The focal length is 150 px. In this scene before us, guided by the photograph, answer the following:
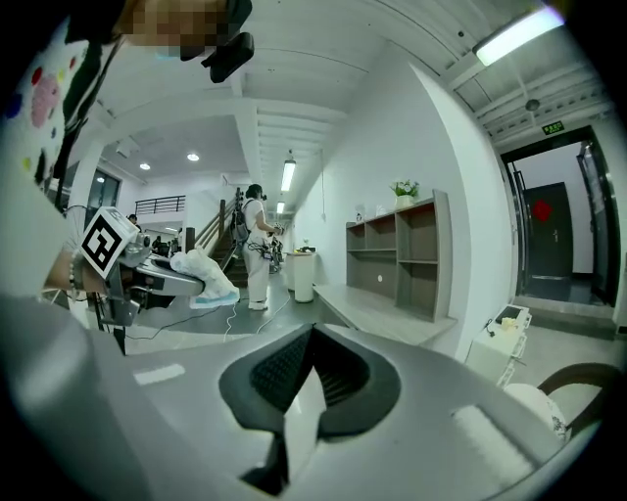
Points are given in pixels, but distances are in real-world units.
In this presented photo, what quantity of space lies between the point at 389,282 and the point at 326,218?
1.432 meters

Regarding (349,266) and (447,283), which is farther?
(349,266)

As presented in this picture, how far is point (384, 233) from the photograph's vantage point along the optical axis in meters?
1.065

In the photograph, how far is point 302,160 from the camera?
2.718 m

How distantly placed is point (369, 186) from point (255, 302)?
195.4cm

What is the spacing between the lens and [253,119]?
4.863 feet

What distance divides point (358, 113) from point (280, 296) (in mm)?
2793

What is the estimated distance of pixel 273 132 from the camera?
6.444 ft

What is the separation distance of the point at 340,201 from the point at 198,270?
69.74 inches

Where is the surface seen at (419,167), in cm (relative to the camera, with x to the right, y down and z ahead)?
(63.5, -48.3, 71.7)

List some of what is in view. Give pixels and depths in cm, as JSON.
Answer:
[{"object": "person", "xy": [257, 246], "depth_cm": 181.9}]

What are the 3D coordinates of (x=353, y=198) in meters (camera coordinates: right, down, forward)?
(0.412, -0.527, 1.494)

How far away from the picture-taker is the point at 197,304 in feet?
0.656

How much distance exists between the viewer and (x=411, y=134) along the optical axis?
0.715 metres

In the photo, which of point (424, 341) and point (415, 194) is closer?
point (424, 341)

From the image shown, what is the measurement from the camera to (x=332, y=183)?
78.08 inches

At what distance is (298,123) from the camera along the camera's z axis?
1.823m

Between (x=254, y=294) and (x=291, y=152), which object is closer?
(x=254, y=294)
